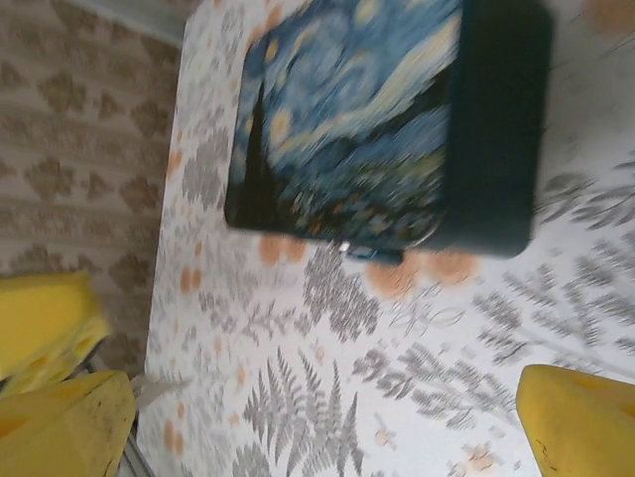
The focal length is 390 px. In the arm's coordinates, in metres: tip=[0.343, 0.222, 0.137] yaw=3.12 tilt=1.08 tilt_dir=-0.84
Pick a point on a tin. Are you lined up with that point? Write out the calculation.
Tin: pixel (377, 119)
Going straight down, the gripper lands at: (547, 362)
Error right in the picture ~ -0.018 m
Error up in the picture ~ 0.097 m
Picture right, in the arm's axes = (cos(yaw), sin(yaw)) = (cos(3.12), sin(3.12)) = (-1.000, 0.022)
Picture up, in the arm's axes = (-sin(yaw), cos(yaw)) = (-0.022, -1.000)
Move = error right * picture right + error up * picture up = -0.018 * (-1.000, 0.022) + 0.097 * (-0.022, -1.000) = (0.016, -0.097) m
New position = tip + move = (0.343, 0.222) + (0.016, -0.097) = (0.359, 0.125) m
Length of the move = sqrt(0.016**2 + (-0.097)**2) = 0.098 m
Lined up (within 0.02 m)? 0.098 >= 0.02, so no
